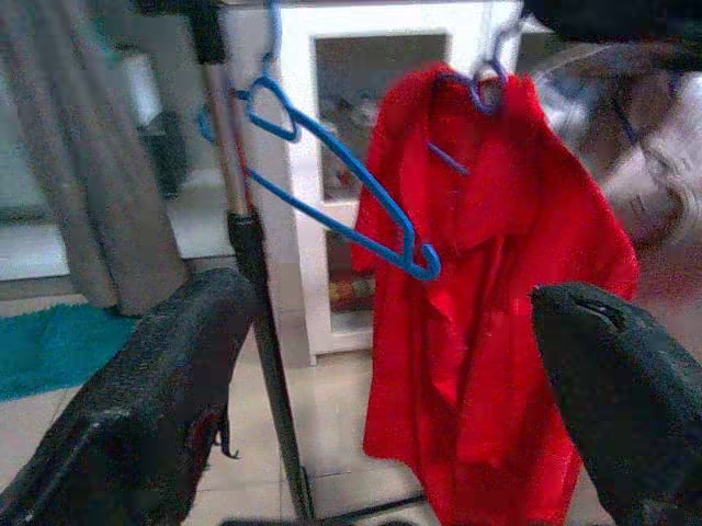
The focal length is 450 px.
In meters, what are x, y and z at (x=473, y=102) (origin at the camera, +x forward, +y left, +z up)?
(0.391, -0.107, 0.145)

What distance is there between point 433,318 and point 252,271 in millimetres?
222

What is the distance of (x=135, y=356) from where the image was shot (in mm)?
66

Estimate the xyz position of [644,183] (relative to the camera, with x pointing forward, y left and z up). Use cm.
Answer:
(35.3, -23.4, 6.6)

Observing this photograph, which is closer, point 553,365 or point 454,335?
point 553,365

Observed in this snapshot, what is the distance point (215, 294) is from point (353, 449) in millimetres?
917

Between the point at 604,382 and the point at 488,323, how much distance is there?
375 mm

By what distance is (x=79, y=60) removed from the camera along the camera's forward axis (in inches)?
33.26

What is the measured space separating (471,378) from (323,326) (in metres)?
0.580

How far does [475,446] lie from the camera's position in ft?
1.666

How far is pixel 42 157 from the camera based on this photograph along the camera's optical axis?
3.032 feet

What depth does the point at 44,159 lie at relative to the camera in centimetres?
92.6

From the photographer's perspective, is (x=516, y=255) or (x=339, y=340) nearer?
(x=516, y=255)

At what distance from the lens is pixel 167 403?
0.063 meters

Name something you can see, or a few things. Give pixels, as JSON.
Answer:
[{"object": "purple hanger", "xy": [483, 82]}, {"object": "empty blue hanger", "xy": [376, 189]}]

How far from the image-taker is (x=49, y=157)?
3.023ft

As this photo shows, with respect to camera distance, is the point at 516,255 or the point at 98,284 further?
the point at 98,284

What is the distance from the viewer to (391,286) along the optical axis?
61.4 cm
